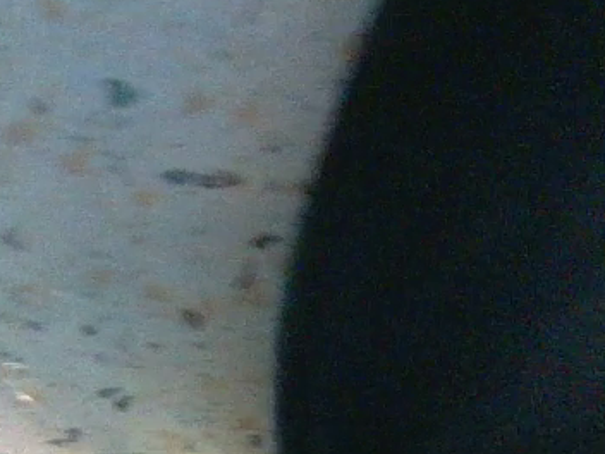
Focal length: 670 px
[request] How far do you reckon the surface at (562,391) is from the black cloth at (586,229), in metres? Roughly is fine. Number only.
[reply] 0.02
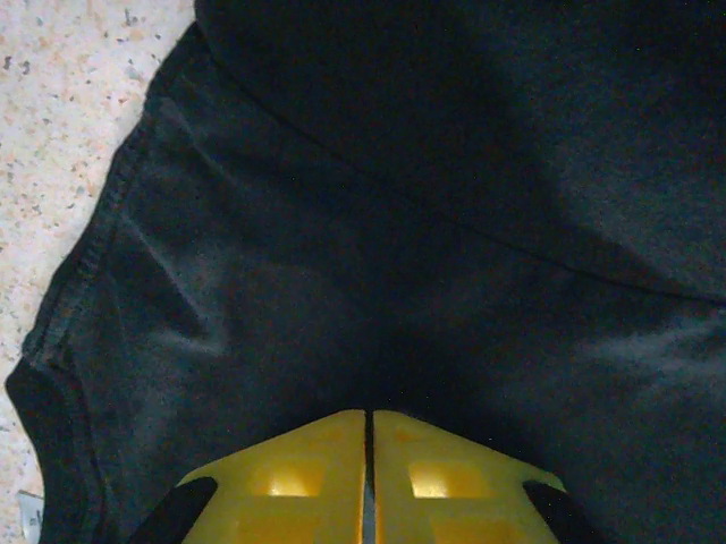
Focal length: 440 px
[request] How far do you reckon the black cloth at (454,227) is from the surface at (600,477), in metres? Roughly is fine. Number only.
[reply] 0.08
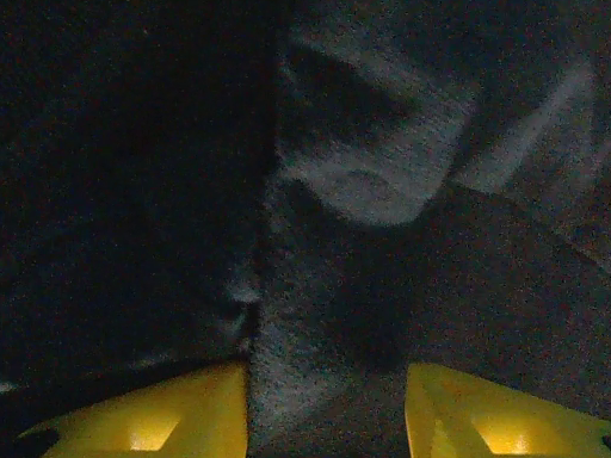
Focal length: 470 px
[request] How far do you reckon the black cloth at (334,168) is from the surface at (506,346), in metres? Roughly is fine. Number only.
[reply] 0.06
